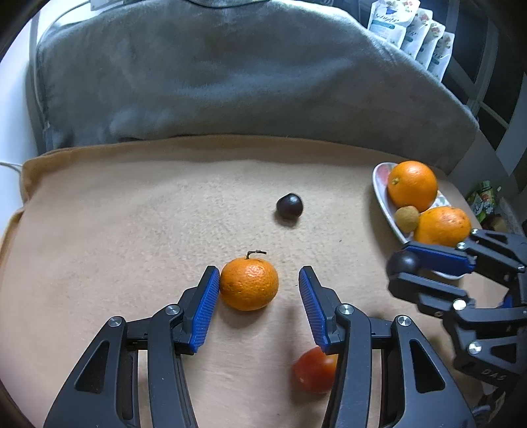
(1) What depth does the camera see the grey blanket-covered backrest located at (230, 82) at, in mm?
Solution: 163mm from the camera.
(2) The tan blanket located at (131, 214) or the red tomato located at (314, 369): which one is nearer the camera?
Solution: I'd say the red tomato.
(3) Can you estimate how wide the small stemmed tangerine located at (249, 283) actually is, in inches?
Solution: Looks like 1.5in.
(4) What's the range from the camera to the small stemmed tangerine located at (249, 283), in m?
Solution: That's 0.112m.
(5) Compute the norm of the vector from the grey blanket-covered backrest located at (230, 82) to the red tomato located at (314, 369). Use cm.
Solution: My estimate is 23.6cm.
